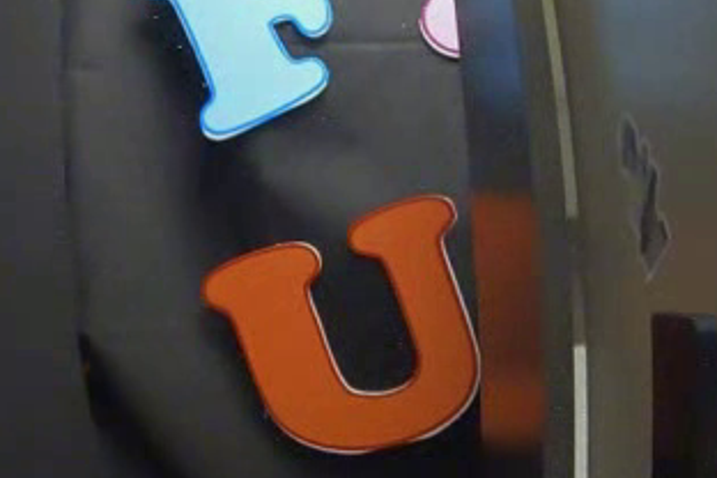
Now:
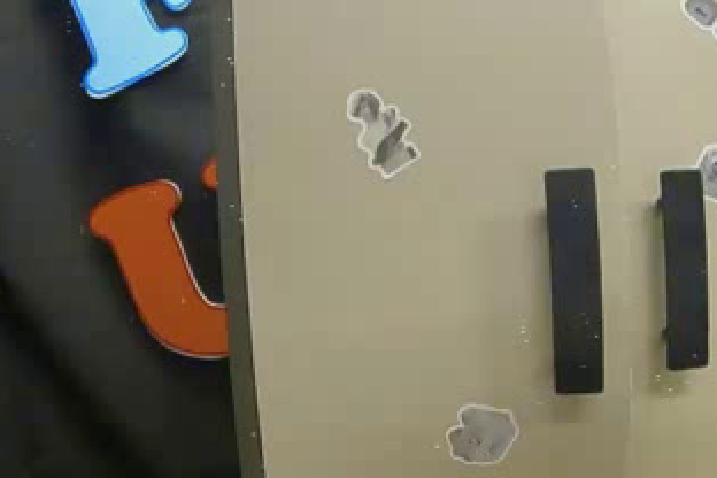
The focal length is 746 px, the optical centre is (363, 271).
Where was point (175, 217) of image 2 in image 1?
[313, 287]
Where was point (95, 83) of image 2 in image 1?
[213, 122]
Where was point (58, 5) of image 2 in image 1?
[165, 27]
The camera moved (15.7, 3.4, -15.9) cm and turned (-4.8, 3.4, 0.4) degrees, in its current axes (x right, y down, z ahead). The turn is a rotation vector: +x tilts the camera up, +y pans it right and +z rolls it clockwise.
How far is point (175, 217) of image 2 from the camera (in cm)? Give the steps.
In image 1: (313, 287)
Lens distortion: too large to triangulate
Depth ≈ 103.6 cm
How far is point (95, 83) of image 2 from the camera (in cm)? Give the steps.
In image 1: (213, 122)
Lens distortion: too large to triangulate
Depth ≈ 100.4 cm
